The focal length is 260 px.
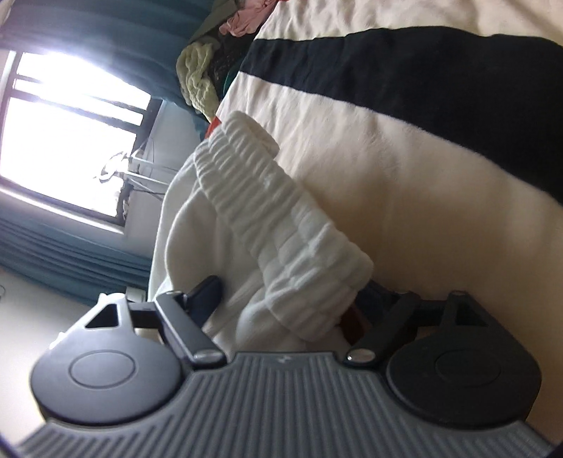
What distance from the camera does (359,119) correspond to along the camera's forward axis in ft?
0.568

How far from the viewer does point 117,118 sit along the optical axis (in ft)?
4.550

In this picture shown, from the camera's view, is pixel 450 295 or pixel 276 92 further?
pixel 276 92

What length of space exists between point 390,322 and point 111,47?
1705 millimetres

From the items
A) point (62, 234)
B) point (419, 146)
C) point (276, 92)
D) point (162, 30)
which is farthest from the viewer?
point (62, 234)

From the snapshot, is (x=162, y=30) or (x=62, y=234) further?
(x=62, y=234)

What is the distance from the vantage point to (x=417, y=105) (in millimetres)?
131

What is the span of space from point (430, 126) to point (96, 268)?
7.228 ft

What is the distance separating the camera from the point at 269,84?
363 millimetres

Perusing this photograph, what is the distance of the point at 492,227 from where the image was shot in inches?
3.30

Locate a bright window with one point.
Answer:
(70, 130)

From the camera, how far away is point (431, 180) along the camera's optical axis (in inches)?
4.55

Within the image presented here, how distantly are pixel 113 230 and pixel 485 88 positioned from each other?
209.9 centimetres

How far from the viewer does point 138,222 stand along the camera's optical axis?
5.617 feet

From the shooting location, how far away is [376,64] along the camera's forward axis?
0.560 feet

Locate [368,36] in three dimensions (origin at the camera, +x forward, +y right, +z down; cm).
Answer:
(18.7, 7.6, -16.7)

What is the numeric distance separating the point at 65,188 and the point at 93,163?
1.100 feet

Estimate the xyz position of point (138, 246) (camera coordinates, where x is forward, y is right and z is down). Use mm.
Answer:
(1780, -1128, 203)
